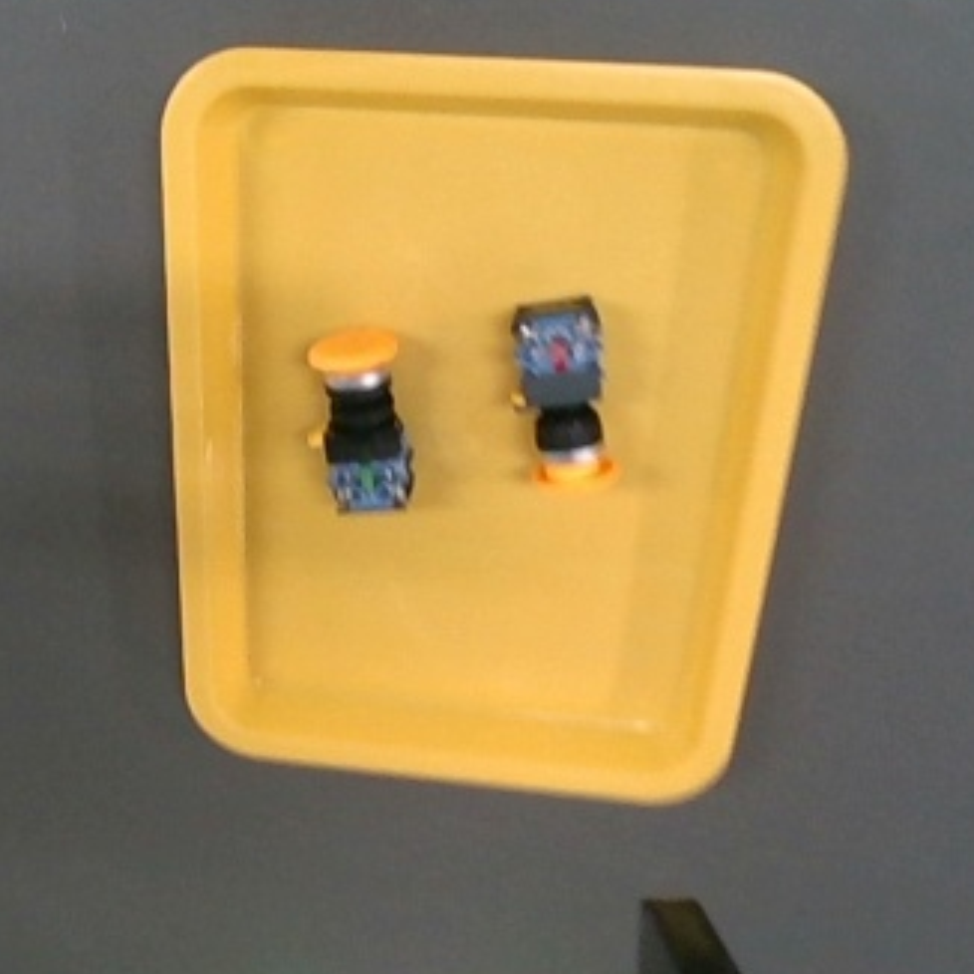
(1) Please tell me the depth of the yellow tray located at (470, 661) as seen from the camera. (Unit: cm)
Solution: 57.8
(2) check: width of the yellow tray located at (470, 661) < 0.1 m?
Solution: no
